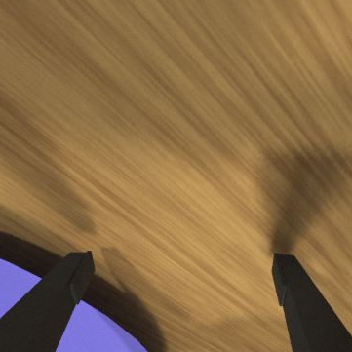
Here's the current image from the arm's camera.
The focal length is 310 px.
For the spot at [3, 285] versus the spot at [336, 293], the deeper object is the spot at [3, 285].
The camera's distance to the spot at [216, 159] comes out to 10.3 centimetres.
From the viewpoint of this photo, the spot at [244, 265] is 13.1 centimetres away.
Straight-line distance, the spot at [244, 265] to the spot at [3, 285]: 11.4 centimetres.
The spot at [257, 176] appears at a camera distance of 10.3 centimetres.
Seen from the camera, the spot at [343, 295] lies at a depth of 13.0 centimetres.
